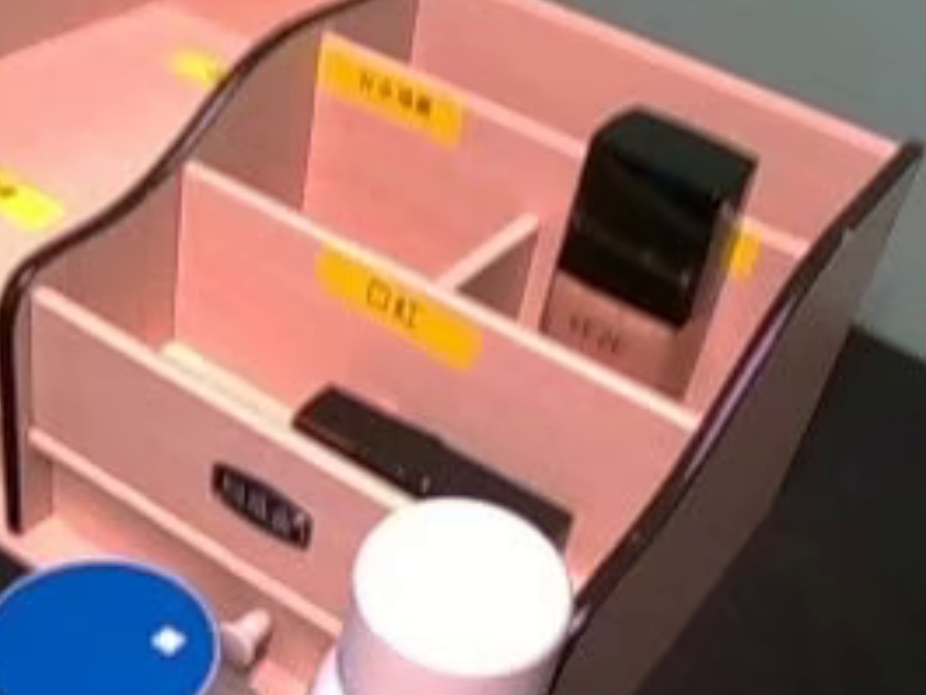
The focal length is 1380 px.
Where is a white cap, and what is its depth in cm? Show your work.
Pixel: (463, 598)
Endpoints: (353, 607), (562, 649)
Apparent span = √((562 − 353)² + (649 − 607)²) = 213 px
Physical span ≈ 3.2 cm
Depth = focal length × physical span ÷ apparent span = 1380 × 3.2 ÷ 213 = 20.7 cm
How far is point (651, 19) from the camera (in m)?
0.579
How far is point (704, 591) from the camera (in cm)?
41.9
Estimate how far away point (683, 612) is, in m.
0.402
